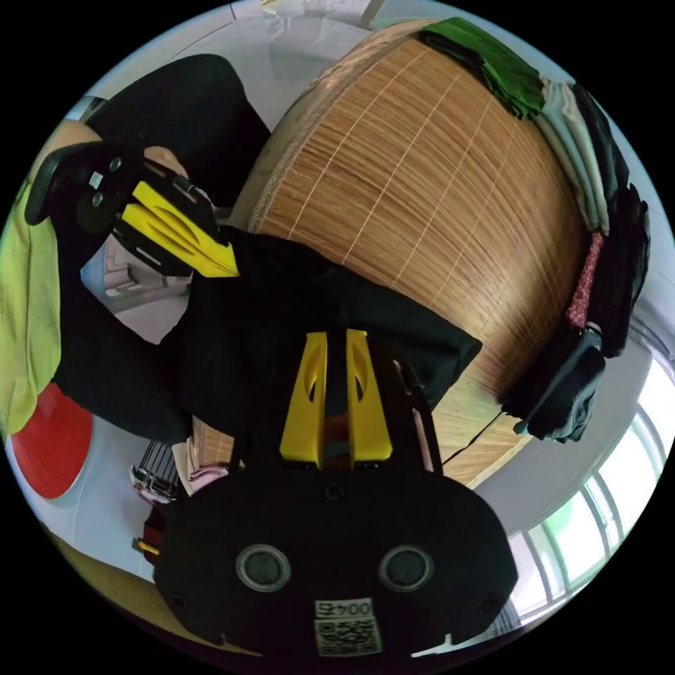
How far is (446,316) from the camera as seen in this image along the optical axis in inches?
10.88

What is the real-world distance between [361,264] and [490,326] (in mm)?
281

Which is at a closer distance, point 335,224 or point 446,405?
point 335,224

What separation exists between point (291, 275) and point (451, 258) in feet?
0.705

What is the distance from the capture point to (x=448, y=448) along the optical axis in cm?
50.9

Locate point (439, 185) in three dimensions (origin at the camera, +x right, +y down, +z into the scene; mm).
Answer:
(129, -199, 184)

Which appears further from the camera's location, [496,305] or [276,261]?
[496,305]

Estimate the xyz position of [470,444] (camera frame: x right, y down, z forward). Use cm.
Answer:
(46.1, 36.3, 54.0)

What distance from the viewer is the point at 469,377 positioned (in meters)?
0.359

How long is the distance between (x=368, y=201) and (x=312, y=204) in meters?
0.062

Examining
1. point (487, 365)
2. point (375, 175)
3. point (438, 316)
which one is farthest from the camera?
point (487, 365)

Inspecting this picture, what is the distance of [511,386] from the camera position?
428 mm

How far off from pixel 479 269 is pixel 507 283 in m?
0.088

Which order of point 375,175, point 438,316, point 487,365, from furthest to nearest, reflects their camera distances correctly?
point 487,365 > point 438,316 > point 375,175

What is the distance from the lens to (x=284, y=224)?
18.5cm

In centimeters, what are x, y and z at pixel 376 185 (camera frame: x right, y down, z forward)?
(4.3, -17.6, 17.8)

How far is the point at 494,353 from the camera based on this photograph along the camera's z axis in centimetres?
34.2

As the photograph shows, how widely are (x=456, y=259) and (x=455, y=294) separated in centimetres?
5.3

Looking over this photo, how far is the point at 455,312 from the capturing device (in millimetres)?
276

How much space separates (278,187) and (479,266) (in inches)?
11.71

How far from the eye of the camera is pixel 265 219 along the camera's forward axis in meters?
0.180

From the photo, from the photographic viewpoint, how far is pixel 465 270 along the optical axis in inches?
9.66
